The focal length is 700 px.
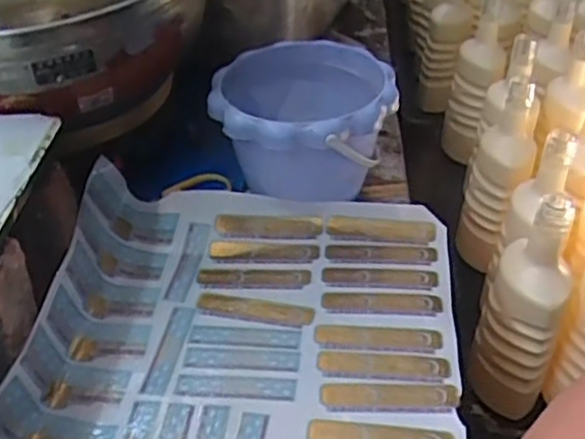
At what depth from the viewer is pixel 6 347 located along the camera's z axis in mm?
441

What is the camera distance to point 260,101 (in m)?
0.71

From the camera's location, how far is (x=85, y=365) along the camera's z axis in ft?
1.67

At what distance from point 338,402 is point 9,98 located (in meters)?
0.32

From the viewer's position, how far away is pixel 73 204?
53.6 cm

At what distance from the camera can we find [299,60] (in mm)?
654

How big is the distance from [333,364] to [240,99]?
0.32 m

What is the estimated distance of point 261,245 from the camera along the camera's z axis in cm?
60.0

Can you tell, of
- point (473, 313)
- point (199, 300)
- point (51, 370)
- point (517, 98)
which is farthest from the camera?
point (473, 313)

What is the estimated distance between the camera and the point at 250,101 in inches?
28.27

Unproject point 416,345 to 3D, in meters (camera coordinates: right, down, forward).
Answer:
(0.092, 0.093, 0.515)

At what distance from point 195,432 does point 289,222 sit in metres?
0.21

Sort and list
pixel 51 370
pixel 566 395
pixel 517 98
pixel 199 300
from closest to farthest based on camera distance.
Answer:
pixel 566 395 → pixel 51 370 → pixel 199 300 → pixel 517 98

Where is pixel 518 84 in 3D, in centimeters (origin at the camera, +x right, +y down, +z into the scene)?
(26.9, -16.1, 83.1)

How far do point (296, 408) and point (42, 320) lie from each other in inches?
7.25

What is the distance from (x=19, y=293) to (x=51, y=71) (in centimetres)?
16.4

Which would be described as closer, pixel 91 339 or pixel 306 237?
pixel 91 339

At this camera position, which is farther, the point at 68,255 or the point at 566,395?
the point at 68,255

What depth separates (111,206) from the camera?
0.60m

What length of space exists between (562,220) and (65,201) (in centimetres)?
42.4

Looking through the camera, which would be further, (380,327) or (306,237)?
(306,237)

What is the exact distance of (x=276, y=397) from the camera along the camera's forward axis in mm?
478

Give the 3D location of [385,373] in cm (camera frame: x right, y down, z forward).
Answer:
(6.6, 10.9, 49.4)
